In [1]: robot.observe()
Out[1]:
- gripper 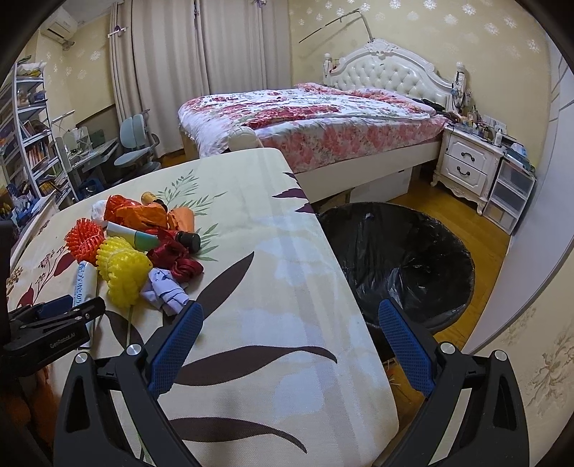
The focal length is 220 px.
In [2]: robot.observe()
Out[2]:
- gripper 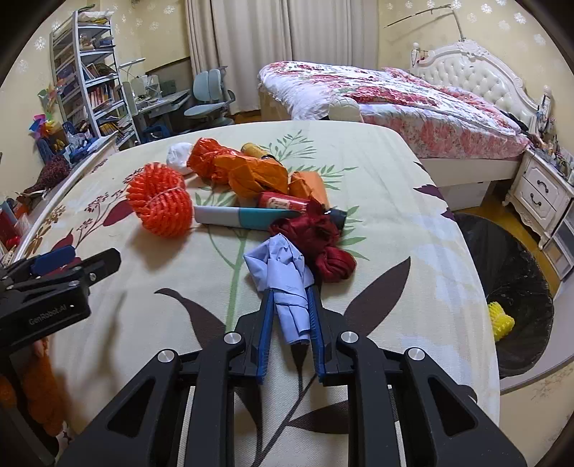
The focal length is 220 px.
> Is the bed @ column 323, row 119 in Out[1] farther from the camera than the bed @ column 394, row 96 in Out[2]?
yes
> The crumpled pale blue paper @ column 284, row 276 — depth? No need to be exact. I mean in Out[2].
123 millimetres
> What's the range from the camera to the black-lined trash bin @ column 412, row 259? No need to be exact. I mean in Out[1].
378 millimetres
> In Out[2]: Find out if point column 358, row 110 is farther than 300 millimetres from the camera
yes
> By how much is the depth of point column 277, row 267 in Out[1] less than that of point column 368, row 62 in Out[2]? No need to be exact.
1981 millimetres
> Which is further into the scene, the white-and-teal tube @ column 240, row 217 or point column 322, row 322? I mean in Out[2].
the white-and-teal tube @ column 240, row 217
